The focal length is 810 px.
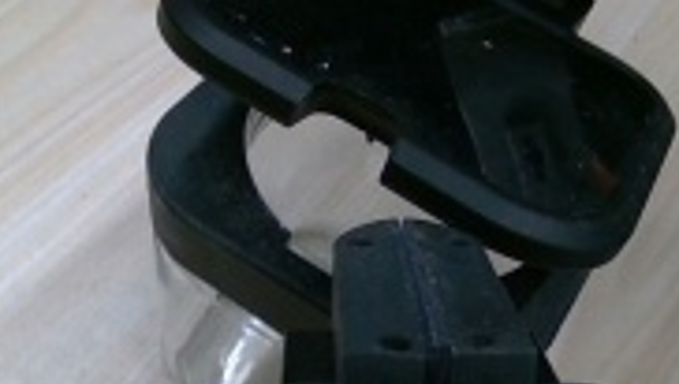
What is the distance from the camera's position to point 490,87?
14.9 centimetres

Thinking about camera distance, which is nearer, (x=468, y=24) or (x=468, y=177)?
(x=468, y=177)

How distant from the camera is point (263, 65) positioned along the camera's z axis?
0.140 metres

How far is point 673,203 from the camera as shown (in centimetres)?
26.2

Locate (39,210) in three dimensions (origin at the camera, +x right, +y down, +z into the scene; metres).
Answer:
(-0.081, 0.005, 0.221)

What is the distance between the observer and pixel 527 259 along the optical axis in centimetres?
13.3

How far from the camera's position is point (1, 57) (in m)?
0.253

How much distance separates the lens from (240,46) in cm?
14.1

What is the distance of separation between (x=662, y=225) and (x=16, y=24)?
213 mm

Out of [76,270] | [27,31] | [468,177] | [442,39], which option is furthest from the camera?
[27,31]

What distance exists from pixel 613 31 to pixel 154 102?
172 millimetres

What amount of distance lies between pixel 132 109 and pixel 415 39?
12.2cm

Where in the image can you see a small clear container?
[218, 348]

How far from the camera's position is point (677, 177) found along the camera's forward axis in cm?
26.9

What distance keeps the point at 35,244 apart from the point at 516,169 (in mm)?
136

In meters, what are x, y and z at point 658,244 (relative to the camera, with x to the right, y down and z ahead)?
(0.099, 0.016, 0.250)

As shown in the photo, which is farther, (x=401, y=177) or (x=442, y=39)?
(x=442, y=39)

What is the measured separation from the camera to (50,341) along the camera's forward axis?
19.8cm
